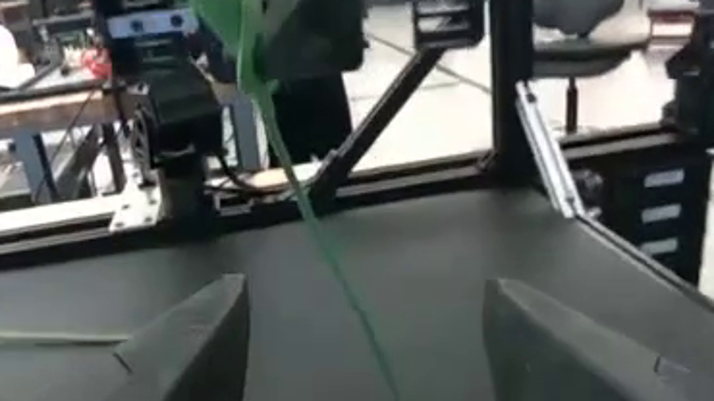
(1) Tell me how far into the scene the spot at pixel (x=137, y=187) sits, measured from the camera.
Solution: 74.0 cm or so.
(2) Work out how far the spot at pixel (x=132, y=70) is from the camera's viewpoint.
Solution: The camera is 31.0 cm from the spot at pixel (x=132, y=70).
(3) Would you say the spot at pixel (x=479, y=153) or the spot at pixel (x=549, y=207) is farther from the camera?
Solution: Looks like the spot at pixel (x=479, y=153).
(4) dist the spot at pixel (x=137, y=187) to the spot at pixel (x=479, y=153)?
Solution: Roughly 40.9 cm in a straight line.
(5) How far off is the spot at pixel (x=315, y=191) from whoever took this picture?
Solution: Estimated at 66.7 cm.
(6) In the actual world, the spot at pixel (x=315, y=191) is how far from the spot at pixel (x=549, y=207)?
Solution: Straight line: 23.7 cm.
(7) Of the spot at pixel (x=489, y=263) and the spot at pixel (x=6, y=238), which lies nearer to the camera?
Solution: Should be the spot at pixel (x=489, y=263).
